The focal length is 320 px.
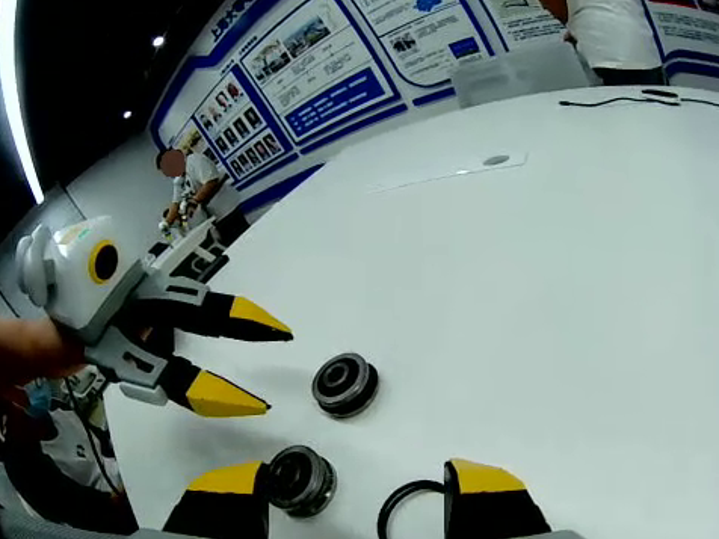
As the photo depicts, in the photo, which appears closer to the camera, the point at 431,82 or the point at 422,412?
the point at 422,412

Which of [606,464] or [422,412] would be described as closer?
[606,464]

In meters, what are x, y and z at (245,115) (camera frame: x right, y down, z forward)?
(-1.124, -1.590, 2.829)

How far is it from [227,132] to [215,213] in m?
1.379

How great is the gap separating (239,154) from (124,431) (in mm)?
3462

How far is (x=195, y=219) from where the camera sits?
2.275 meters

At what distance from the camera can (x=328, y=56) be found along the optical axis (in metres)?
2.061

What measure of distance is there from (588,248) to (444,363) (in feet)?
0.484

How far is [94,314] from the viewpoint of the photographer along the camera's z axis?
14.6cm

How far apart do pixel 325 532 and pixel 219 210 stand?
248.7 cm

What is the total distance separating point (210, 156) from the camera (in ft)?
11.469

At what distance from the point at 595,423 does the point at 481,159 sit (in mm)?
434

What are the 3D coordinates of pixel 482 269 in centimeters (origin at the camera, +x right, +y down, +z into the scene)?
(10.0, -0.2, 24.7)

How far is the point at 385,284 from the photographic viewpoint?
298 mm

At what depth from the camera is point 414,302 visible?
0.254 meters

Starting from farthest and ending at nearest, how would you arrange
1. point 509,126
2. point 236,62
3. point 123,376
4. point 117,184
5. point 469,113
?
point 117,184 > point 236,62 > point 469,113 > point 509,126 > point 123,376

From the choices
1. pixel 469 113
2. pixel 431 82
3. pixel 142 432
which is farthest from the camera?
pixel 431 82

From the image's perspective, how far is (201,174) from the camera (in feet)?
6.989

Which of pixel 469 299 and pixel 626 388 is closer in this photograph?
pixel 626 388

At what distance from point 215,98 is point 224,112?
19.7cm

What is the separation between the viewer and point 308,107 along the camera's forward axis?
249.0cm

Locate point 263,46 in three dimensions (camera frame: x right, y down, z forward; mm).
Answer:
(-794, -1957, 2171)

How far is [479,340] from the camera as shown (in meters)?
0.191
